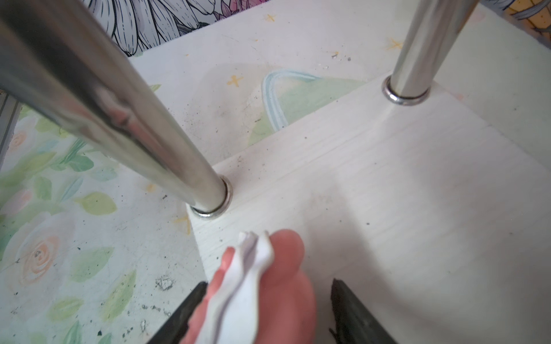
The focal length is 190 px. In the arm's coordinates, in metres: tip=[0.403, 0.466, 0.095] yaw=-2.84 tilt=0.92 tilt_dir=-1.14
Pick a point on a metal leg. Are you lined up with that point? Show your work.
Metal leg: at (440, 17)
Spot straight below the gripper: (267, 292)
Offset right in the picture: about 0.097 m
Offset up in the picture: about 0.119 m
Picture right, in the arm's axes = (cos(yaw), sin(yaw)) = (cos(-2.84), sin(-2.84)) = (-0.955, -0.297)
Picture up, in the arm's axes = (-sin(yaw), cos(yaw)) = (0.297, -0.955)
Move = offset right * picture right + offset up * picture up = 0.097 * (-0.955, -0.297) + 0.119 * (0.297, -0.955) = (-0.057, -0.142) m
Target = tip + move = (0.403, 0.466) + (-0.057, -0.142) = (0.346, 0.324) m
Length of the move = sqrt((-0.057)^2 + (-0.142)^2) = 0.153 m
Lined up (within 0.02 m)? 0.153 >= 0.02, so no
